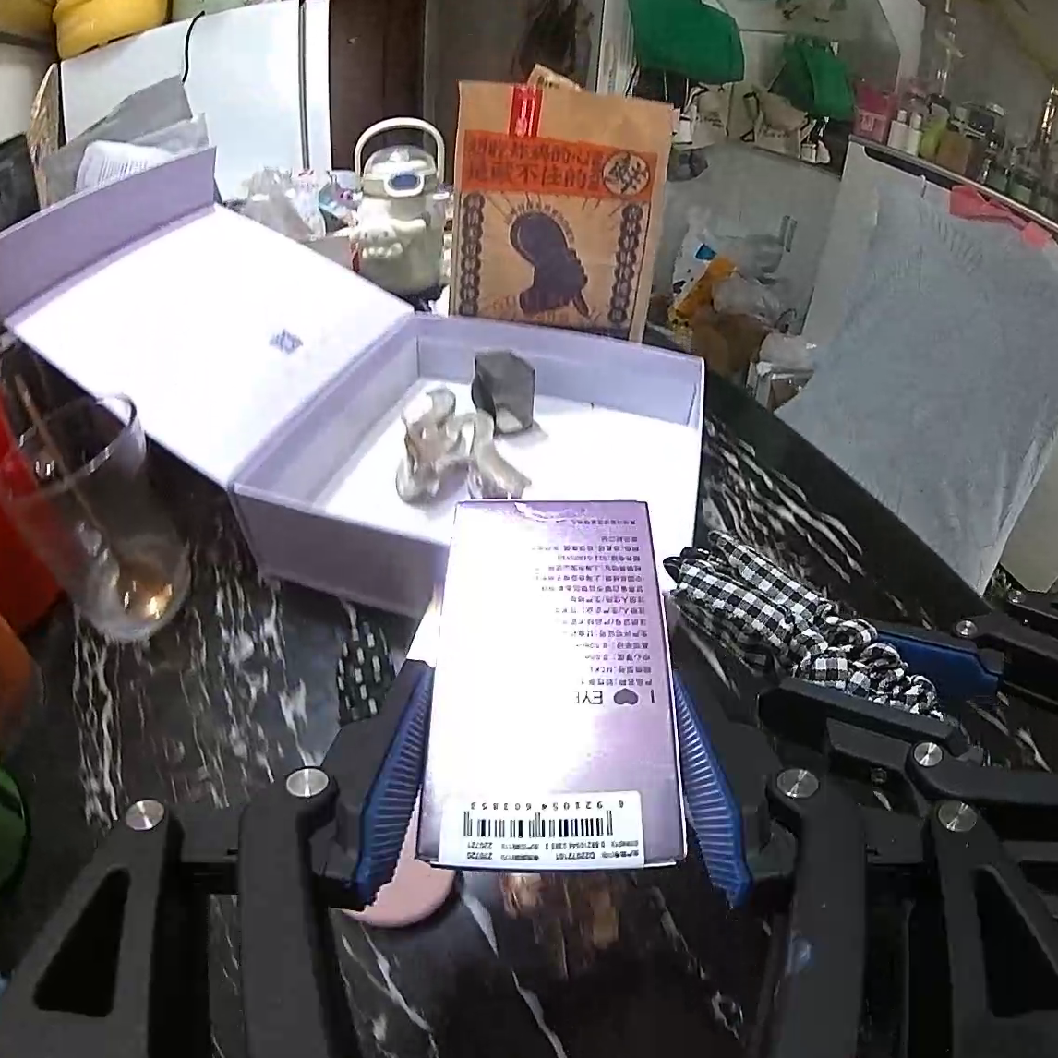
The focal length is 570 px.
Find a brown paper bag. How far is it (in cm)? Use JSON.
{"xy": [558, 216], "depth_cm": 36.2}
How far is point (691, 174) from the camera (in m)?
1.875
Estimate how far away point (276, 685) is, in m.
0.239
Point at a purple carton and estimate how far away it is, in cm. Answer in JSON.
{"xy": [558, 678], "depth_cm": 11.2}
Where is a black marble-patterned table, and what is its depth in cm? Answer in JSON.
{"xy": [197, 715], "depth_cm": 22.1}
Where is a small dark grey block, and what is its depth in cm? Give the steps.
Position in the image: (501, 391)
Edge pixels: (503, 350), (503, 434)
Apparent size = 434 - 350 = 84 px
Physical size ≈ 5.8 cm
Depth = focal length * physical size / apparent size = 570 * 5.8 / 84 = 39.4 cm
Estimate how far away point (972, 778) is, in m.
0.084
